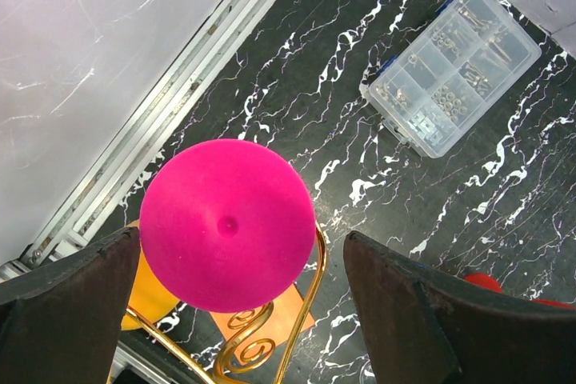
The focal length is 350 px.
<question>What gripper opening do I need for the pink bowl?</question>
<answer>72 mm</answer>
